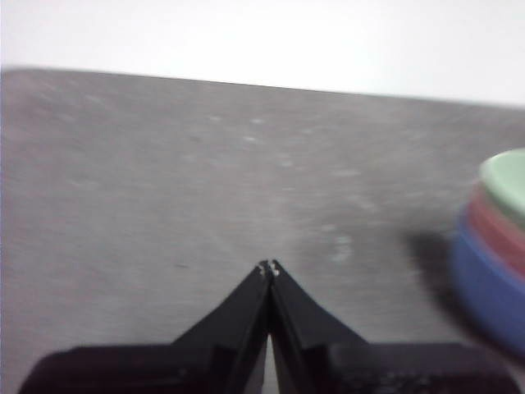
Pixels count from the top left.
Splitting the image down the middle, would the right piece hold more or less of the red bowl located at 500,234 than the left piece?
A: more
B: less
Answer:
A
Suppose two copies of the red bowl located at 500,234 slid sideways at the same speed in opposite directions. Which way, right or left, is the one that exits the photo last going?
A: right
B: left
Answer:
B
